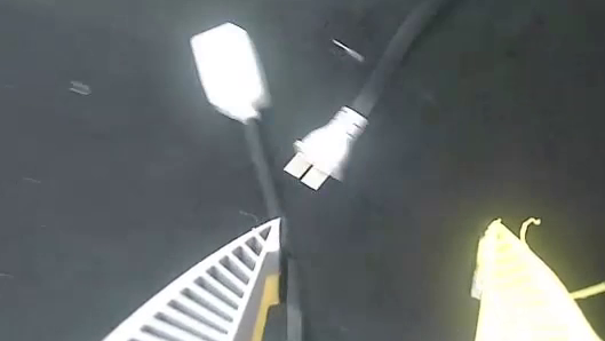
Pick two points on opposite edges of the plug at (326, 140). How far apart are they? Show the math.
Actual span ≈ 4.8 cm
Opposite edges: (305, 184), (342, 108)
Apparent span = √((342 - 305)² + (184 - 108)²) = 85 px
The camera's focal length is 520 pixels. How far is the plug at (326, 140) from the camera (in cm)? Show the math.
Depth = focal length · actual span / apparent span = 520 · 4.8 / 85 = 29.4 cm
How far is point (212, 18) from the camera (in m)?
0.35
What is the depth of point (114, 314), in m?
0.29
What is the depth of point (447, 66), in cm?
29.9
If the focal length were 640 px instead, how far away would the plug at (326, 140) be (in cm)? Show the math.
Depth = focal length · actual span / apparent span = 640 · 4.8 / 85 = 36.1 cm
